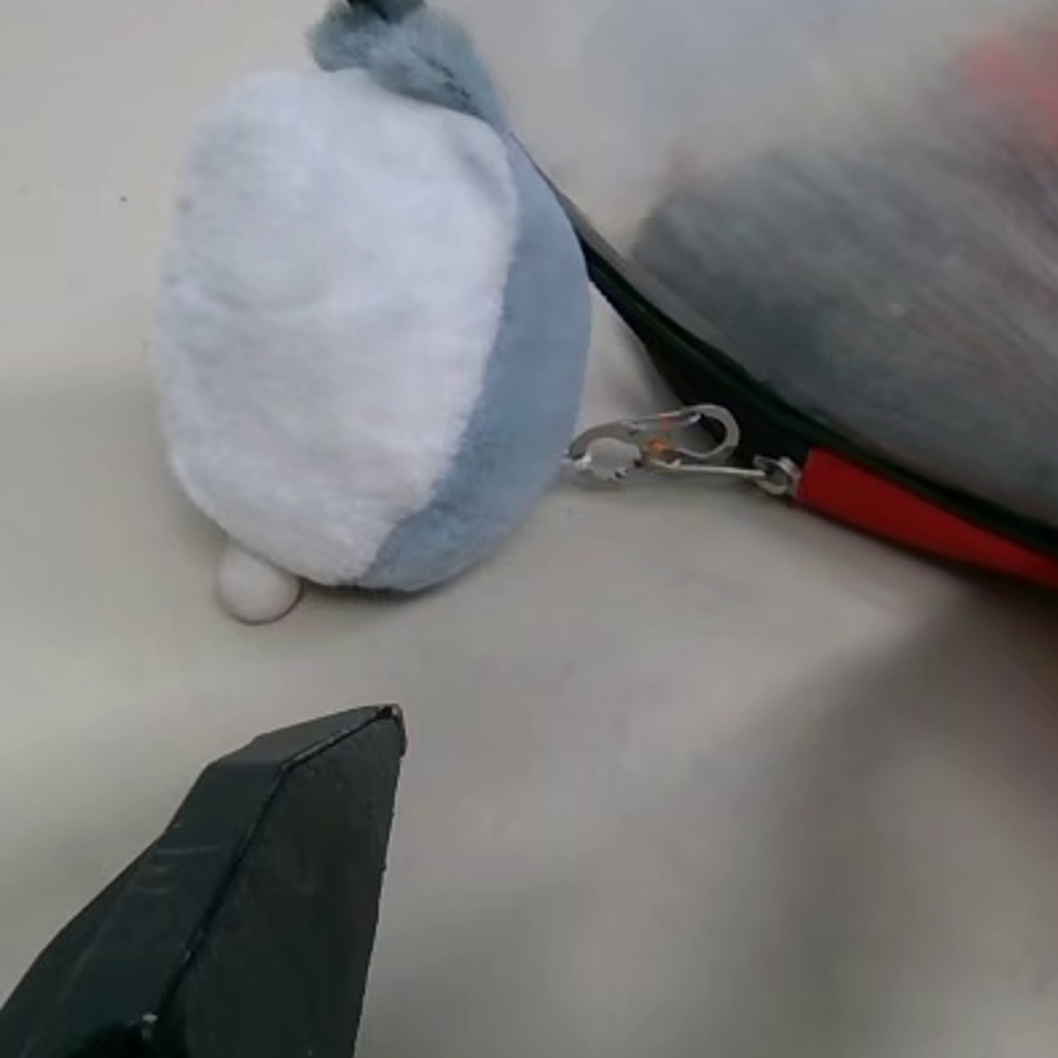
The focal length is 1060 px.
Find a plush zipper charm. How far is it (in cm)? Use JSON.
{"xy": [366, 334], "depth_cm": 14.0}
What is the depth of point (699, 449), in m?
0.20
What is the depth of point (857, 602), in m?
0.19
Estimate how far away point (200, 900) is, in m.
0.07
